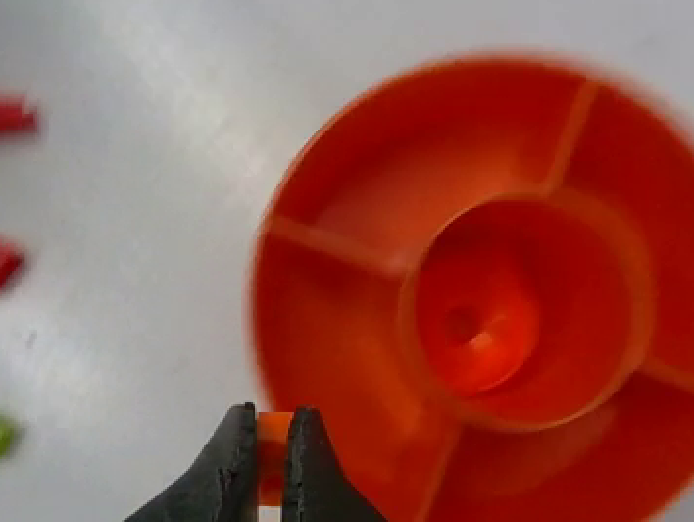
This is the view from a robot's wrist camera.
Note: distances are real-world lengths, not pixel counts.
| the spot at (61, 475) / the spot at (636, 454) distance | 8.7 inches. |
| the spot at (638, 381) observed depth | 9.7 inches. |
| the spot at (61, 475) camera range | 12.1 inches. |
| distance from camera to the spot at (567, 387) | 8.6 inches. |
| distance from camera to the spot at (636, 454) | 9.7 inches. |
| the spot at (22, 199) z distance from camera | 12.4 inches. |
